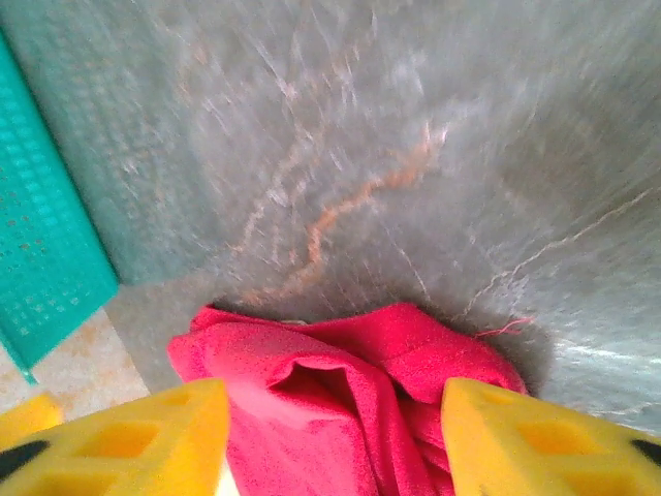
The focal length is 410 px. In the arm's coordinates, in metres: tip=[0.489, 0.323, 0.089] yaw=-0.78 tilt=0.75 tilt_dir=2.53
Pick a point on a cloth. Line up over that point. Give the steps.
Cloth: at (336, 398)
Spot straight below the gripper: (465, 275)
Offset right in the image ≈ -0.023 m
Offset up in the image ≈ -0.047 m
Image right, in the arm's axes = (cos(yaw), sin(yaw)) = (cos(-0.78), sin(-0.78)) = (0.711, -0.703)
Image up, in the arm's axes = (-sin(yaw), cos(yaw)) = (0.703, 0.711)
Move = offset right × image right + offset up × image up = -0.023 × (0.711, -0.703) + (-0.047) × (0.703, 0.711) = (-0.049, -0.017) m
New position = tip + move = (0.489, 0.323) + (-0.049, -0.017) = (0.440, 0.306) m
Distance to move = √((-0.049)² + (-0.017)²) = 0.052 m
Lined up to begin with (within 0.02 m)? 0.052 ≥ 0.02, so no
